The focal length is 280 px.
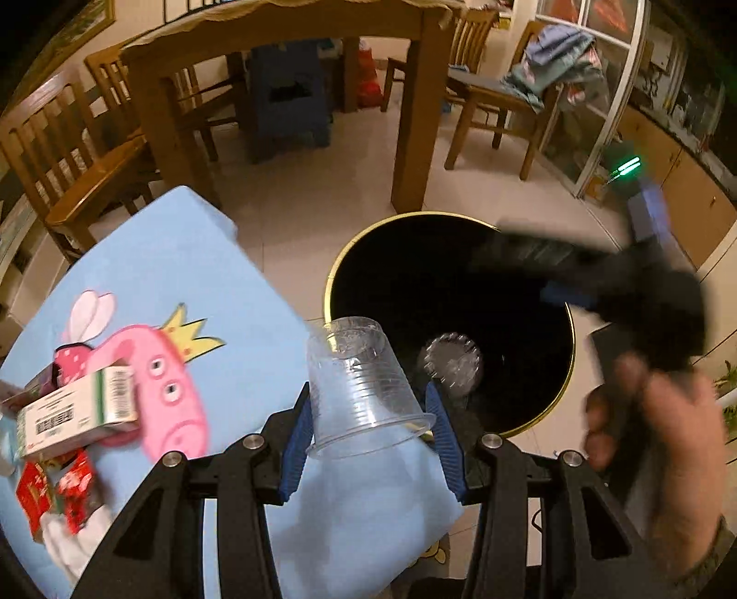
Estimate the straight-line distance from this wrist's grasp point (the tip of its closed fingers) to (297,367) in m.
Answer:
0.057

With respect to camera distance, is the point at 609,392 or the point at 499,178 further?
the point at 499,178

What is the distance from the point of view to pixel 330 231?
913 millimetres

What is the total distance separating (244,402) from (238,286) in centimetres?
9.0

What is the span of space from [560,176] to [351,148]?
4.082 ft

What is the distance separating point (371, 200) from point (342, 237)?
0.235 meters

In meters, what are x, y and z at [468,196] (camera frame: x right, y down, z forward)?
(0.410, -0.510, 1.058)

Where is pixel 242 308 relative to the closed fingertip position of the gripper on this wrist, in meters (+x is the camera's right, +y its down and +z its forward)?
(-0.091, -0.042, 0.057)

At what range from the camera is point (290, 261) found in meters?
0.843

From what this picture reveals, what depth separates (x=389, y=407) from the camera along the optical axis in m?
0.096

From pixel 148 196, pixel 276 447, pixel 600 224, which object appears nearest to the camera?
pixel 276 447

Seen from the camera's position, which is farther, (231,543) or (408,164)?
(408,164)

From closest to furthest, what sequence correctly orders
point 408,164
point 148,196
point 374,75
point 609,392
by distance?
point 609,392 → point 408,164 → point 148,196 → point 374,75

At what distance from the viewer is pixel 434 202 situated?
101.6 centimetres

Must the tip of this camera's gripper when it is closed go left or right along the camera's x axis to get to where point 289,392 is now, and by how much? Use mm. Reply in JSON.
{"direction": "left", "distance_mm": 48}

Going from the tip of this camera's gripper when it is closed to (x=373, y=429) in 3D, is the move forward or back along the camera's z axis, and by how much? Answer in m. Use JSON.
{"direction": "back", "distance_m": 0.039}

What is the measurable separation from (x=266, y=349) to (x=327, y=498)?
0.098 m

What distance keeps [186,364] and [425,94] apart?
817 mm

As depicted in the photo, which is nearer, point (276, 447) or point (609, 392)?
point (276, 447)

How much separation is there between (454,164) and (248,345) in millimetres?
1383

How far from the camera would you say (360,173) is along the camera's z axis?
3.650 feet

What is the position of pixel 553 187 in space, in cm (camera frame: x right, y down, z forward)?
(102.5, -73.4, 121.8)

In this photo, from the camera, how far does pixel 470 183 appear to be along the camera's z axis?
1.119 m

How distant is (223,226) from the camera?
239mm

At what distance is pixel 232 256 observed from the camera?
214mm

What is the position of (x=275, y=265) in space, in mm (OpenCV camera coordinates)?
(-296, -166, 832)

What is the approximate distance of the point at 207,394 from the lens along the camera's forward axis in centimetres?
15.2
